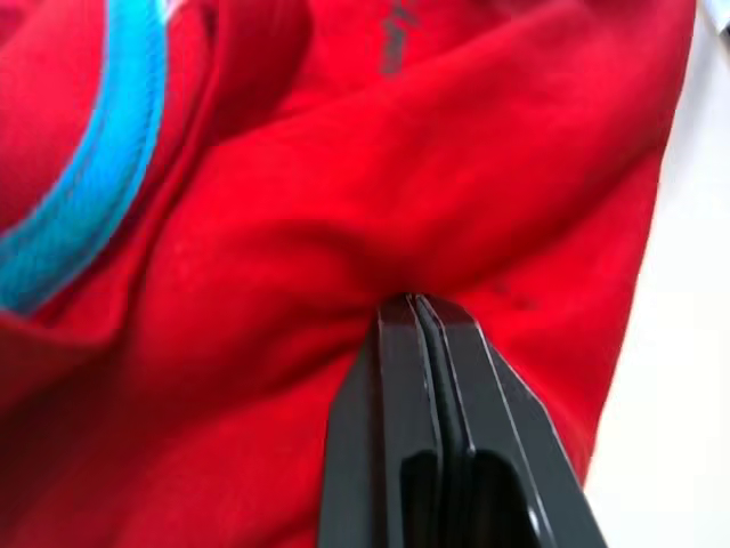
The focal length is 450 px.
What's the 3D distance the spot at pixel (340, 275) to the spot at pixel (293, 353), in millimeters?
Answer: Just about 17 millimeters.
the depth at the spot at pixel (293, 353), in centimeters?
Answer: I'd say 8.5 centimeters.
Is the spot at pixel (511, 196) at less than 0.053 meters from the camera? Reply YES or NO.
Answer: NO
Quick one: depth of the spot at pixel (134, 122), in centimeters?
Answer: The camera is 7.7 centimeters from the spot at pixel (134, 122).
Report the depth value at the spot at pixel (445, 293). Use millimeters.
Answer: 98 millimeters or so.
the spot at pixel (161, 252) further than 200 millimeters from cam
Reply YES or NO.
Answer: NO
